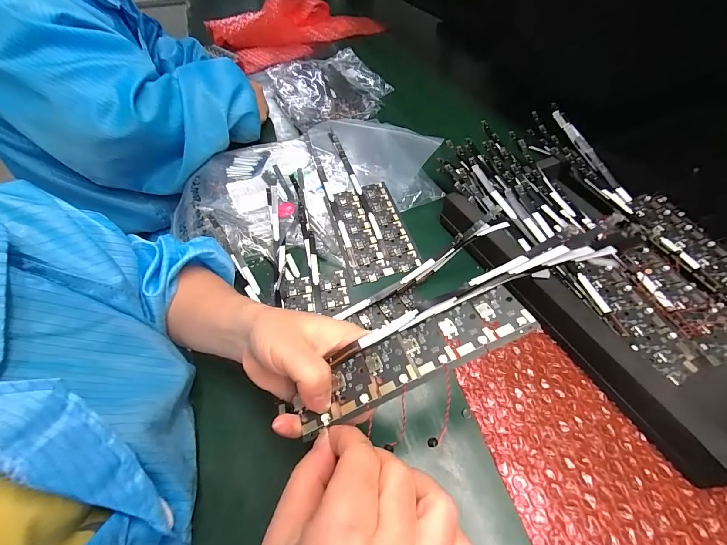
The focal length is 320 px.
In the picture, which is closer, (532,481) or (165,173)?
(532,481)

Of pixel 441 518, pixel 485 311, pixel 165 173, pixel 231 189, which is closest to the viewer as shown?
pixel 441 518

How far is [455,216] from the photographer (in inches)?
15.01

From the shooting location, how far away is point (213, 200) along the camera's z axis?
0.403 meters

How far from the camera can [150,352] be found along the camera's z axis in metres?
0.211

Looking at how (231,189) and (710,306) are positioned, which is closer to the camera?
(710,306)

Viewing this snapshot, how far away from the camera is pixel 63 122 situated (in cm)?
37.0

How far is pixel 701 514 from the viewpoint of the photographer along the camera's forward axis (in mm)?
196

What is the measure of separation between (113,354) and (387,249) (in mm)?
247

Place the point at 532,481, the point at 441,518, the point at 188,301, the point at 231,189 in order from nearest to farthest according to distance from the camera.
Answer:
the point at 441,518 < the point at 532,481 < the point at 188,301 < the point at 231,189

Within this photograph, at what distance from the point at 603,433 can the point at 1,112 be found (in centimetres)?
67.4

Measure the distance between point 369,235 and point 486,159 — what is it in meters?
0.163

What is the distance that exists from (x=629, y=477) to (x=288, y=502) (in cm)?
22.3

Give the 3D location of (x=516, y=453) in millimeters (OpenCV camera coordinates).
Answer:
(106, 126, 222)

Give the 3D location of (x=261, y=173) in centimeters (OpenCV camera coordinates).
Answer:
(-14.2, -13.8, 44.3)

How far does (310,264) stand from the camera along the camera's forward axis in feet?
1.114

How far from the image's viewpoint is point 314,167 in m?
0.430

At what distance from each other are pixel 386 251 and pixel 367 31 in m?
0.816

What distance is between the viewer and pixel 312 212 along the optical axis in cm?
38.6

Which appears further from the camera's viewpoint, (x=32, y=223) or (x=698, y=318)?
(x=698, y=318)

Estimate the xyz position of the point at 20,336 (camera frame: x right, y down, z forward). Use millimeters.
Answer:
(-168, 31, 156)

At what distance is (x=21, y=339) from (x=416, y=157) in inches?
16.47

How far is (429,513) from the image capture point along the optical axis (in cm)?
12.0
